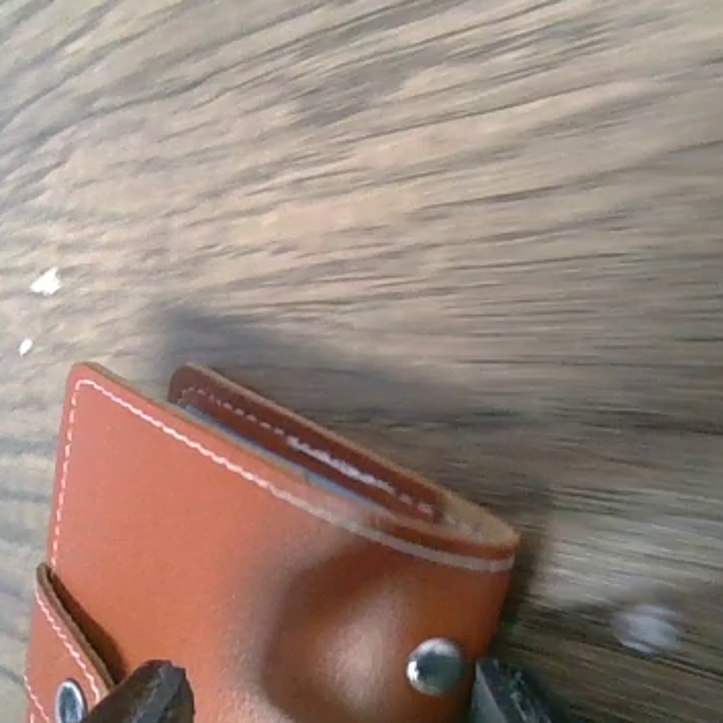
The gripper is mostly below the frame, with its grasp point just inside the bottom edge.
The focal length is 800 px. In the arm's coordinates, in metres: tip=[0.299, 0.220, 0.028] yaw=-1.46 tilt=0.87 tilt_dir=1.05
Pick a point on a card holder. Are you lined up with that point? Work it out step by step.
Card holder: at (235, 544)
Where the gripper would land if lowered vertically: (333, 710)
Offset right in the picture ≈ -0.015 m
Offset up in the picture ≈ 0.019 m
Picture right, in the arm's axes = (cos(yaw), sin(yaw)) = (cos(-1.46), sin(-1.46)) = (0.111, -0.994)
Picture up, in the arm's axes = (-sin(yaw), cos(yaw)) = (0.994, 0.111)
Move = offset right × picture right + offset up × picture up = -0.015 × (0.111, -0.994) + 0.019 × (0.994, 0.111) = (0.017, 0.017) m
New position = tip + move = (0.299, 0.220) + (0.017, 0.017) = (0.316, 0.237) m
Distance to move = √(0.017² + 0.017²) = 0.024 m
Lined up (within 0.02 m)? 0.024 ≥ 0.02, so no
